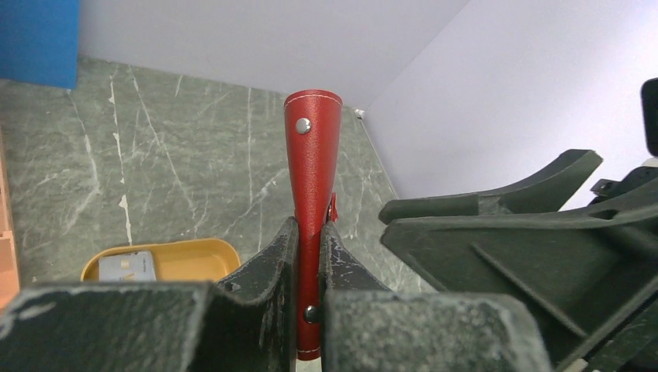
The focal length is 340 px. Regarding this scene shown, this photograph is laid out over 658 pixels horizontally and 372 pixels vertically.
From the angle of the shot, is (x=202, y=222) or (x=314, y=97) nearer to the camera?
(x=314, y=97)

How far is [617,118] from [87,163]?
0.859m

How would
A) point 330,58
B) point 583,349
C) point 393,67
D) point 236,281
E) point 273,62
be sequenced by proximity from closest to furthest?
point 236,281 < point 583,349 < point 273,62 < point 330,58 < point 393,67

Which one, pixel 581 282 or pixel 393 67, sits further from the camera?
pixel 393 67

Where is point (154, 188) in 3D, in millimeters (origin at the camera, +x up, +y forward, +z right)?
(-1, 516, -270)

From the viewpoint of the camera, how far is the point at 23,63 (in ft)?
1.549

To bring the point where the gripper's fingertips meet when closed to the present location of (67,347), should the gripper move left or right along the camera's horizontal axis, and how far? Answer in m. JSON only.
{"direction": "left", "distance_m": 0.018}

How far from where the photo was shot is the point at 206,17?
0.590 m

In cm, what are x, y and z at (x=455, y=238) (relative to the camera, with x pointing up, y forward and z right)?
(-2.0, 13.5, 5.1)

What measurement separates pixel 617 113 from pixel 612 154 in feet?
0.233

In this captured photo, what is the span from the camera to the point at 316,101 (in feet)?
0.446

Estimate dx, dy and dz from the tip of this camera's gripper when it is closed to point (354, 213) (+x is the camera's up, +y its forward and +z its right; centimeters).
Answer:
(-3.9, 59.7, 6.6)

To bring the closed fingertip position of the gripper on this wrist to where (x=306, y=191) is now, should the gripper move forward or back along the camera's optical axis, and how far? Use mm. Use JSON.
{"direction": "back", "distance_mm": 21}

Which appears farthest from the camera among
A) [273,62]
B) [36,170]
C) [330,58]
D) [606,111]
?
[330,58]

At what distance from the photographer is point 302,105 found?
0.135m

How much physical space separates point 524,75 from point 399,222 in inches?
27.62

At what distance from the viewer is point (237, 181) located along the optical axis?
24.15 inches

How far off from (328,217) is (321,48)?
2.265 ft

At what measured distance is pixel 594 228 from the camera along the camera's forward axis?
4.83 inches

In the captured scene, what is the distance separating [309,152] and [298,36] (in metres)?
0.642

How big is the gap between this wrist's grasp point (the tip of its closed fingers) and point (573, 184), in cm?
14.4

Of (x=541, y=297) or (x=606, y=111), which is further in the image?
(x=606, y=111)

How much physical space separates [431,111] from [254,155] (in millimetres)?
462

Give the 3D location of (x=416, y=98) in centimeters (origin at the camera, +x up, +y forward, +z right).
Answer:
(23.6, 87.6, 23.1)

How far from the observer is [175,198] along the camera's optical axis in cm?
52.8

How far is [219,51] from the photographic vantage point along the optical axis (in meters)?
0.660

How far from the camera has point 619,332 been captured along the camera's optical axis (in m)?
0.127
